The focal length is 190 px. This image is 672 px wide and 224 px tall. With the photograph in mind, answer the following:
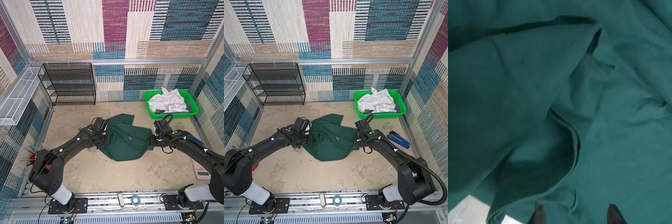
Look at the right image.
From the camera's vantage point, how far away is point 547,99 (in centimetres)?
14.3

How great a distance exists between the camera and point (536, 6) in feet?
0.55

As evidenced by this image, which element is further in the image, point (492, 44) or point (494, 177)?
point (494, 177)

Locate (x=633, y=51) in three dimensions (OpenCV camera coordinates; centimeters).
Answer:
(7.2, -5.5, 17.7)

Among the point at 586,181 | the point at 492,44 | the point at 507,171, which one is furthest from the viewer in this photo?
the point at 586,181

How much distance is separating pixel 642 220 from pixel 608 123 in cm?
10.7

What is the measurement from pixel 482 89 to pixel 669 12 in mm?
174

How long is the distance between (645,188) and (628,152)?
43 mm

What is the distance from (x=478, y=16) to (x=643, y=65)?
15.2 centimetres

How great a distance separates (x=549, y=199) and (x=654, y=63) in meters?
0.15

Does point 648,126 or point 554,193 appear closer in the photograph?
point 554,193

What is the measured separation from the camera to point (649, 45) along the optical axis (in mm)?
177

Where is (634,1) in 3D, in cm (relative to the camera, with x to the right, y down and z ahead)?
(7.5, -10.2, 17.8)

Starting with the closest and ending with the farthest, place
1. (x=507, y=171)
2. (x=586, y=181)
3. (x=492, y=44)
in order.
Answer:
(x=492, y=44) → (x=507, y=171) → (x=586, y=181)

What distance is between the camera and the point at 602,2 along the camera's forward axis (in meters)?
0.17

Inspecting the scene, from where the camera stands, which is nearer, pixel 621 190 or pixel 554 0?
pixel 554 0

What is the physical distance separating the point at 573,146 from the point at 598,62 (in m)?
0.07

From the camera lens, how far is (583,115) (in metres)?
0.17

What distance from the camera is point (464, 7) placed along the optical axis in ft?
0.53

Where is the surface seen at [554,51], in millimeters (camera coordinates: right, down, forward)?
(-4, -42, 140)

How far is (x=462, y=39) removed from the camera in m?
0.16

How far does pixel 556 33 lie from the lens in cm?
14.2

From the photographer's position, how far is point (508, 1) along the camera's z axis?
6.49 inches
